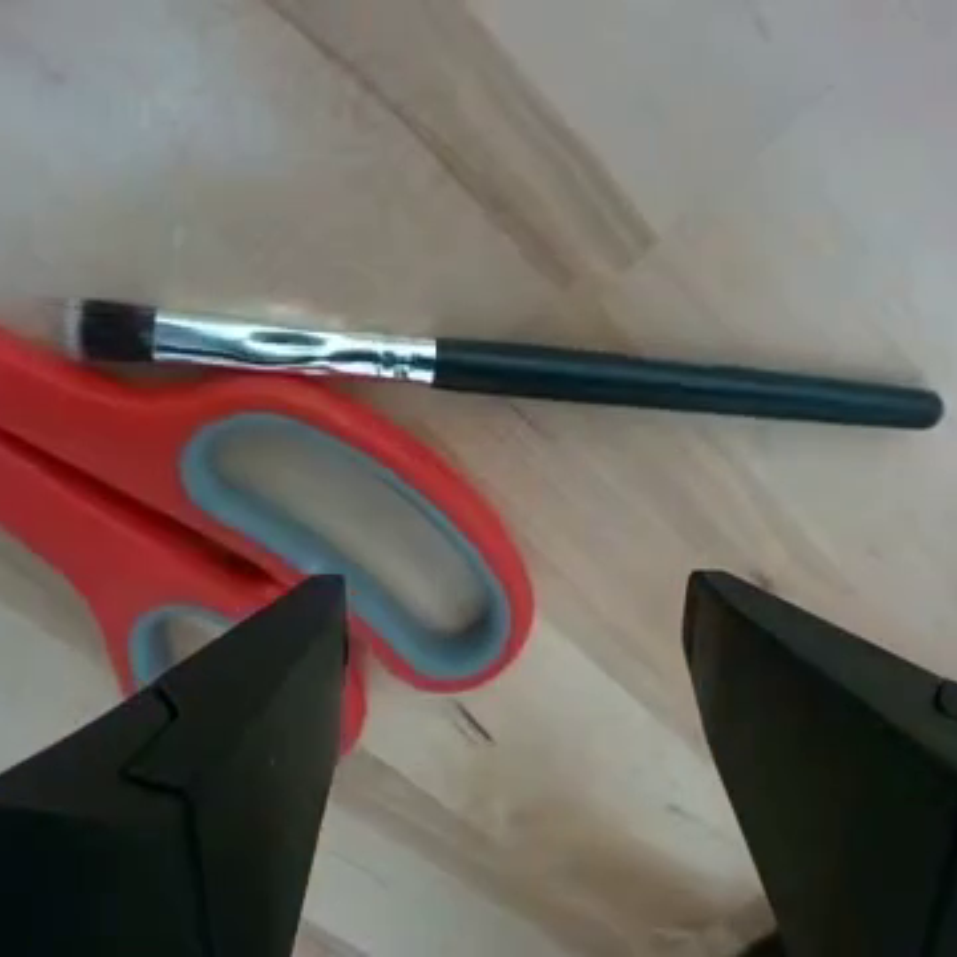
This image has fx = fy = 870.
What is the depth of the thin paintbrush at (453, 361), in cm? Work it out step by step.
Physical span ≈ 13.6 cm
Edge pixels: (73, 328), (942, 404)
Span in pixels = √((942 − 73)² + (404 − 328)²) = 872 px
Distance = focal length × physical span / span in pixels = 870 × 13.6 / 872 = 13.6 cm
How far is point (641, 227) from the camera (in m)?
0.128
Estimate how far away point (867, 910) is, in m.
0.075
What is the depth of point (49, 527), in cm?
13.4
